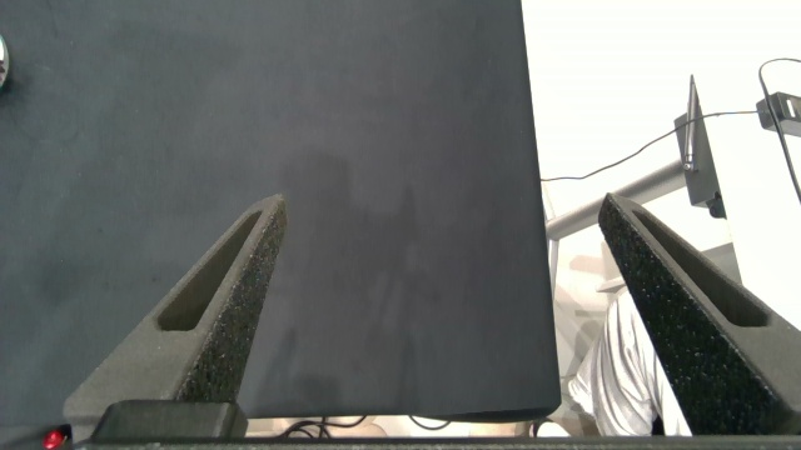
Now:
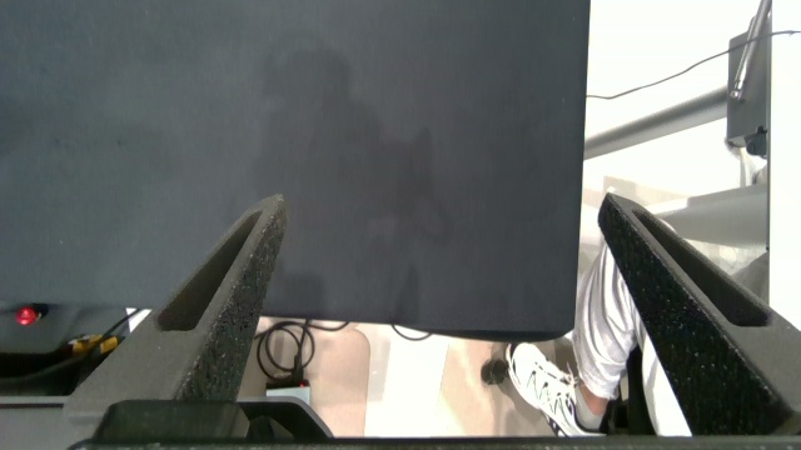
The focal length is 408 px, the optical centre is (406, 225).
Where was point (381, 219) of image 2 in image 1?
[372, 320]
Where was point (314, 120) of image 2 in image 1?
[310, 243]
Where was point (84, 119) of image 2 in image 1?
[127, 264]
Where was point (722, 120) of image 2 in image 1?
[683, 189]
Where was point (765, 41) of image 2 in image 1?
[700, 122]
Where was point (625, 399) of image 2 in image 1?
out of view
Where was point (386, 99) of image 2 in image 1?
[368, 218]
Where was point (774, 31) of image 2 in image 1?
[704, 114]
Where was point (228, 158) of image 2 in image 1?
hidden
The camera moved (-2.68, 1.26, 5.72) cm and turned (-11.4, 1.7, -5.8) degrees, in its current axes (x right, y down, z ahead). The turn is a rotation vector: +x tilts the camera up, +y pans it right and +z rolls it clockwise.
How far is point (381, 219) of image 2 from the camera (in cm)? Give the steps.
Match in image 1: (372, 320)
Lens distortion: small
Corrected for the turn = (372, 320) rotated by (11.4, -1.7, 5.8) degrees = (356, 233)
Shift in x = 356 - 381 = -25 px
Pixels from centre = 356 - 406 = -50 px
Depth = (focal length * move right - pixels from centre * move ahead) / shift = (408 * (-2.68) - (-50) * 5.72) / (-25) = (-1093.44 - (-286)) / (-25) = -807.44 / (-25) = 32.3 cm
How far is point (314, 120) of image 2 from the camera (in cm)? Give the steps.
Match in image 1: (310, 243)
Lens distortion: small
Corrected for the turn = (310, 243) rotated by (11.4, -1.7, 5.8) degrees = (299, 151)
Shift in y = 151 - 120 = 31 px
Pixels from centre = 151 - 225 = -74 px
Depth = (focal length * move down - pixels from centre * move ahead) / shift = (408 * 1.26 - (-74) * 5.72) / 31 = (514.08 - (-423.28)) / 31 = 937.36 / 31 = 30.2 cm
